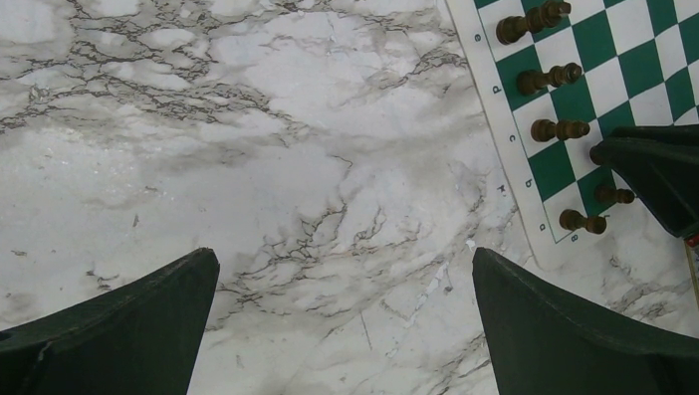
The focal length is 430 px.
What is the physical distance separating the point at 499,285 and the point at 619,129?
25.4 cm

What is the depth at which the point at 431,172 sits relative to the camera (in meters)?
0.293

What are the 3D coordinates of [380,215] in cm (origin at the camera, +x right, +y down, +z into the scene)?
(2.1, 1.2, 28.4)

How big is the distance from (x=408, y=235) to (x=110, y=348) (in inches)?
8.82

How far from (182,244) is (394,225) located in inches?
5.20

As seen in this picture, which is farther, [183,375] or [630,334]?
[183,375]

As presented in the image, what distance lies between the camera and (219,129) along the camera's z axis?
247 mm

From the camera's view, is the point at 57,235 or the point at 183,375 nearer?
the point at 183,375

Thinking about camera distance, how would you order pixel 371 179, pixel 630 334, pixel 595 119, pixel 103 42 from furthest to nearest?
pixel 595 119
pixel 371 179
pixel 103 42
pixel 630 334

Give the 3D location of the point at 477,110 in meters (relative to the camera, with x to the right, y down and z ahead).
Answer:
(0.089, -0.060, 0.299)

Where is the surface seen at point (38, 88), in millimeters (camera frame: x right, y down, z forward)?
(-155, -54, 218)

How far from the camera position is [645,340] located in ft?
0.222

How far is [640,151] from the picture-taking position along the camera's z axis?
0.279 meters

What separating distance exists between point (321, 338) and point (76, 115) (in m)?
0.190

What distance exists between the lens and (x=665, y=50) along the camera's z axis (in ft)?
1.139

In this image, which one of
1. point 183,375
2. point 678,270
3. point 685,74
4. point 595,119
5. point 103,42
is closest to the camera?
point 183,375

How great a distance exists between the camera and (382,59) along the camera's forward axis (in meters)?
0.273

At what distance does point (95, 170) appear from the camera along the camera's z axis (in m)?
0.230

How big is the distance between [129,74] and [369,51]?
137mm

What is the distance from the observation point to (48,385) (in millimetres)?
70

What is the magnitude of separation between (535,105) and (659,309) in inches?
9.42

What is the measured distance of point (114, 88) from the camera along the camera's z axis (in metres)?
0.229

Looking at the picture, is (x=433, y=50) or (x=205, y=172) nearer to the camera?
(x=205, y=172)
